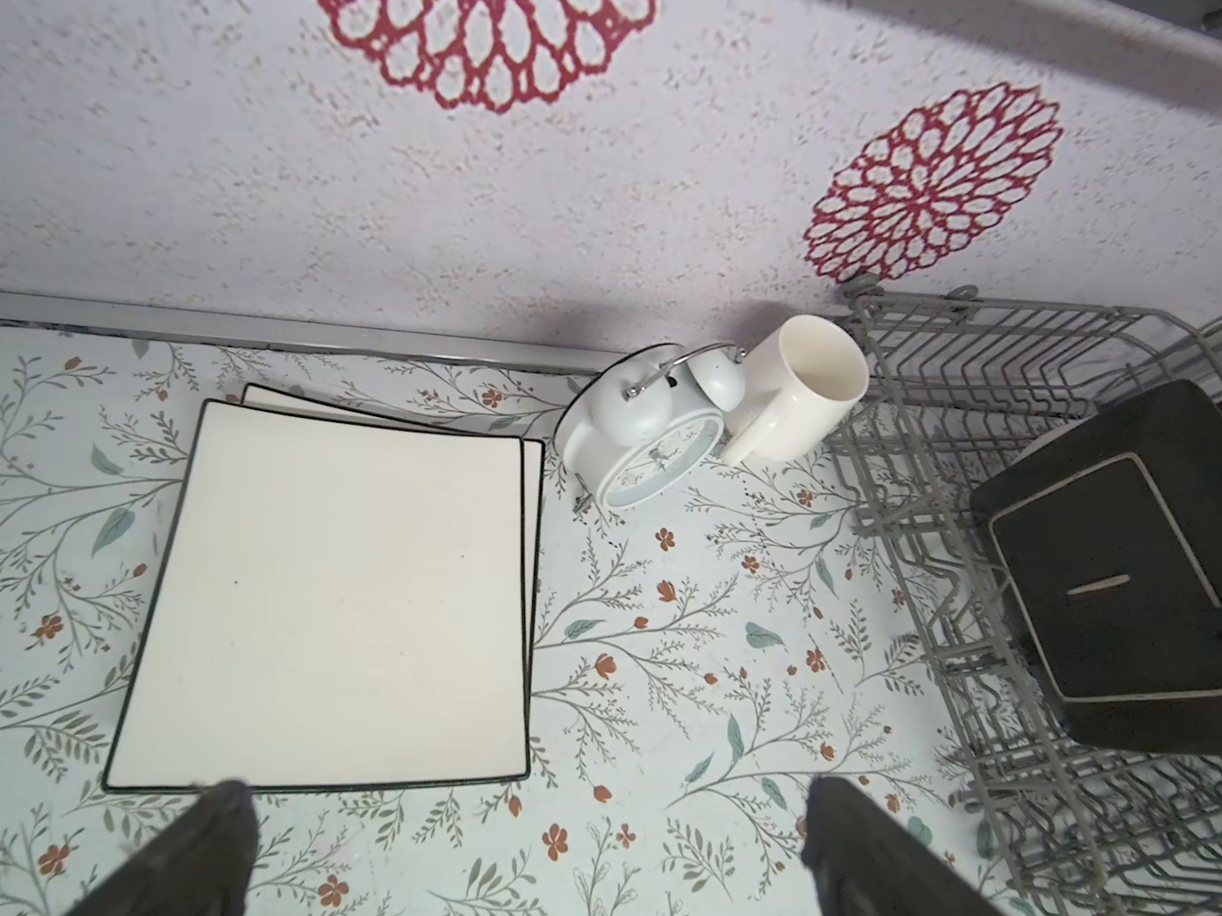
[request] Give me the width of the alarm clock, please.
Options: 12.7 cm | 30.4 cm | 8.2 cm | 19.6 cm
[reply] 12.7 cm
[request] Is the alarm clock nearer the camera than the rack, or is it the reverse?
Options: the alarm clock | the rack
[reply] the alarm clock
